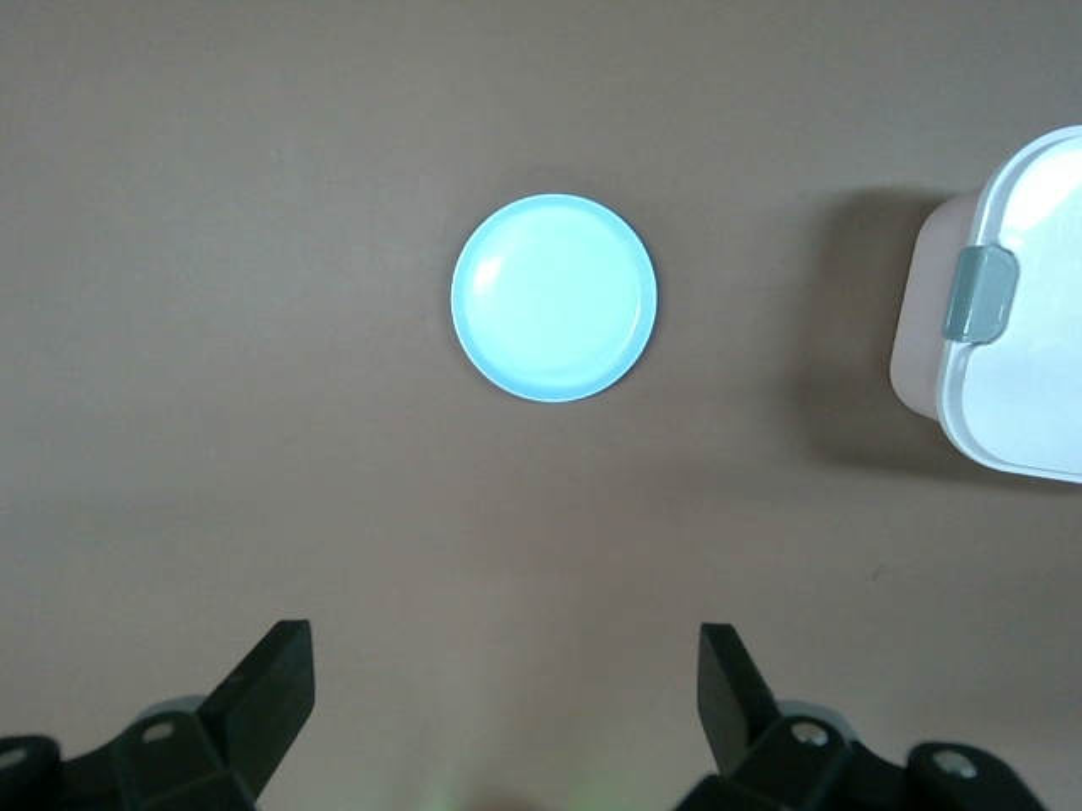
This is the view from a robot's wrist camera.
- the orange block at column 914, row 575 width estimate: No orange block in this image
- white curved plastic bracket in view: NO
- empty light blue plate (x, y): column 557, row 298
- white lidded box pixel: column 1016, row 321
